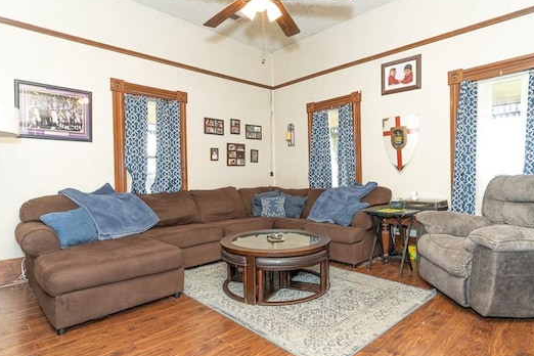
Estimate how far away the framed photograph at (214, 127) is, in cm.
516.8
